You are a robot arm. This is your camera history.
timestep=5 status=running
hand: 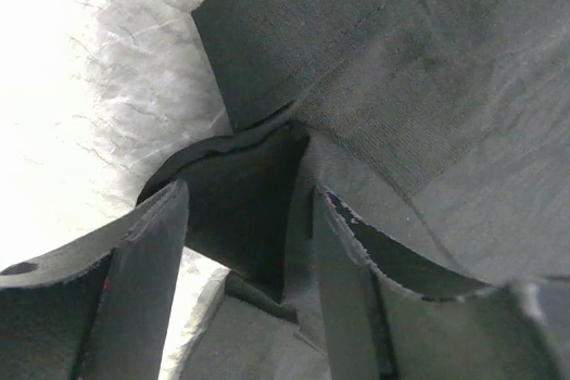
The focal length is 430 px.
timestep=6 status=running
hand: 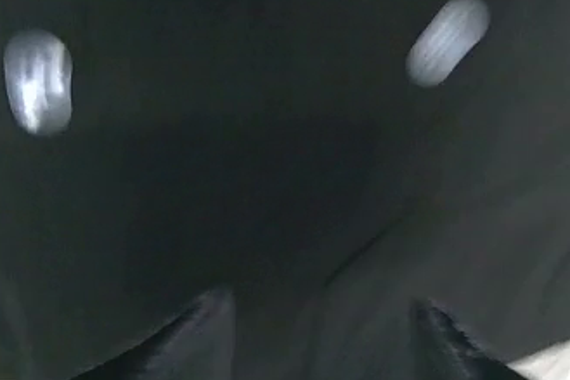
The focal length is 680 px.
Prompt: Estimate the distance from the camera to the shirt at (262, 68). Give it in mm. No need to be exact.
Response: About 170 mm

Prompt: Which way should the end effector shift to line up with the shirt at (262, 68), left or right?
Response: Left

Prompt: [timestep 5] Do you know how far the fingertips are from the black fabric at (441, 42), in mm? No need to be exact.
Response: About 103 mm

